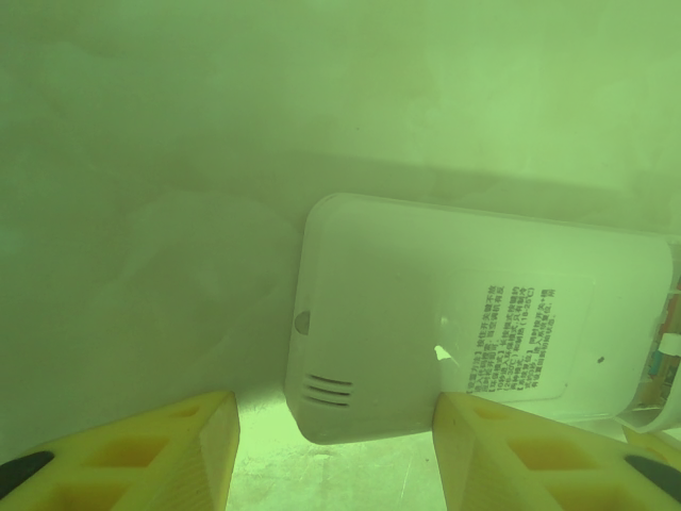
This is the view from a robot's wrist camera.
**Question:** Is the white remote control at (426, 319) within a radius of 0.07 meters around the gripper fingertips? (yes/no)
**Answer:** yes

